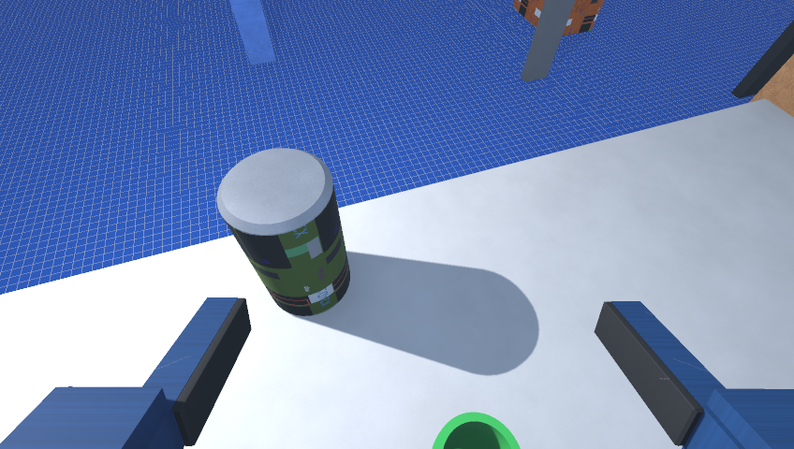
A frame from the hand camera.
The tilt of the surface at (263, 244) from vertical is 0°.
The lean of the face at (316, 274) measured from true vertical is 0°.
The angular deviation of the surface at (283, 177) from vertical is 90°.
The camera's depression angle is 54°.
